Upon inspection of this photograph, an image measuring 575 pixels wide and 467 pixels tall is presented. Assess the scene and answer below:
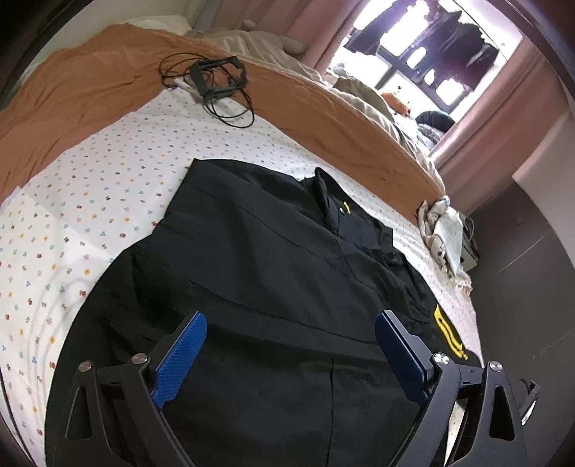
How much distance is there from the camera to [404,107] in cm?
154.9

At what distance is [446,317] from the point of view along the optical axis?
1.469 feet

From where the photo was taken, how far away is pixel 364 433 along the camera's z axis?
7.21 inches

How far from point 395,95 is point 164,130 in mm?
2133

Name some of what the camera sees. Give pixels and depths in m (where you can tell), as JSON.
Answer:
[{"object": "spotted bedsheet", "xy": [107, 172], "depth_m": 0.223}, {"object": "orange blanket", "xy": [90, 86]}, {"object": "large black garment", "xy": [272, 272], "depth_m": 0.259}]

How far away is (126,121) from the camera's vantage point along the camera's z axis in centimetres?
29.1

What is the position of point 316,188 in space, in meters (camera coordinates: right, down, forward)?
(0.053, -0.115, 0.399)

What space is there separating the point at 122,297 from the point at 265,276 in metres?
0.156

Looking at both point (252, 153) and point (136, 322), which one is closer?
point (136, 322)

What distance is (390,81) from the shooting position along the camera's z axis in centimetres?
155.8

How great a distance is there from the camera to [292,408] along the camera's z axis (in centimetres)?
17.6

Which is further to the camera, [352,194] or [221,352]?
[352,194]

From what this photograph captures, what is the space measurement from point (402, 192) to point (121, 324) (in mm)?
809

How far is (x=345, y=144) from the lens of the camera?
1.901ft

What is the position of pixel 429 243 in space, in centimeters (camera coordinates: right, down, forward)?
(45.2, -2.1, 61.0)

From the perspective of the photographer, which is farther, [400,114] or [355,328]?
[400,114]

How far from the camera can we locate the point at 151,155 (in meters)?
0.283

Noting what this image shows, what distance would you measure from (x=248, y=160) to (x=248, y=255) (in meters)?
0.234
